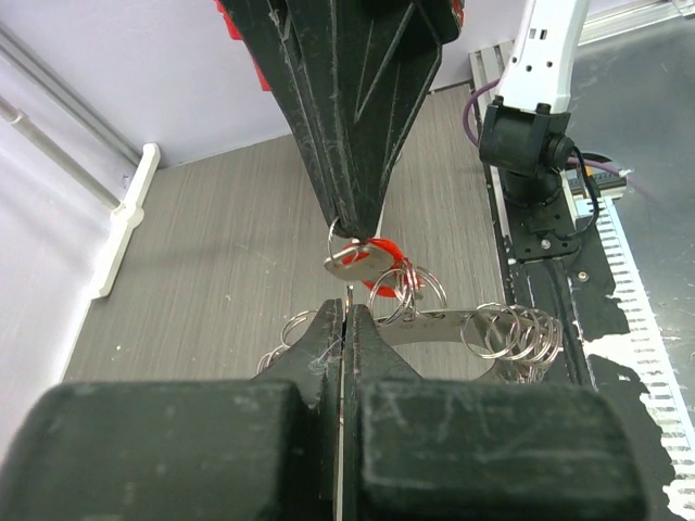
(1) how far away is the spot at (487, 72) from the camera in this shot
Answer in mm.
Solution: 680 millimeters
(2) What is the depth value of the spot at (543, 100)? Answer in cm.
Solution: 40.1 centimeters
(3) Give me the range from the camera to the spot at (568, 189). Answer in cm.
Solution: 52.1 centimeters
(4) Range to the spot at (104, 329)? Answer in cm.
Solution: 71.6 centimeters
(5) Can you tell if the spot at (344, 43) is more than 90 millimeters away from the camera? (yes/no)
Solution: yes
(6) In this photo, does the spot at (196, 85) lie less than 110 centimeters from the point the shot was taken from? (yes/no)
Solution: yes
